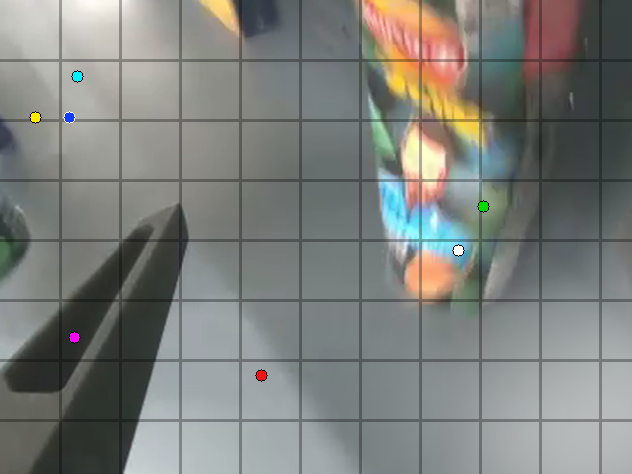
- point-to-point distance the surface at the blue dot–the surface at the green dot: 36.2 centimeters.
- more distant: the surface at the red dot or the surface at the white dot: The surface at the red dot.
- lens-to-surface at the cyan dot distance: 49.4 centimeters.
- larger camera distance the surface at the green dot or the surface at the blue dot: The surface at the blue dot.
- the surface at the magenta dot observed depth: 9.1 centimeters.
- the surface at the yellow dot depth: 46.4 centimeters.
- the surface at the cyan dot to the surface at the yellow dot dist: 5.5 centimeters.
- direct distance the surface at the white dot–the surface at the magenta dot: 19.0 centimeters.
